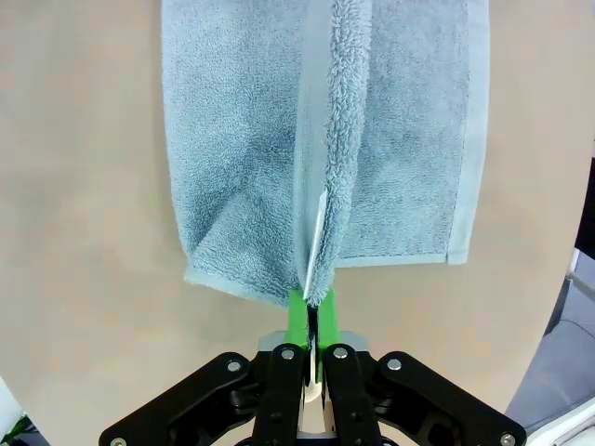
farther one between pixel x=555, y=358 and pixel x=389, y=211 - pixel x=555, y=358
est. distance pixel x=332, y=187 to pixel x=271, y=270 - 2.6in
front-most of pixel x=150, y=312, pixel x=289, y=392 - pixel x=289, y=392
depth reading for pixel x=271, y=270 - 7.3in
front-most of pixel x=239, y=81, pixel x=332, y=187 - pixel x=332, y=187
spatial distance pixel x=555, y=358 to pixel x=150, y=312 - 96.8in
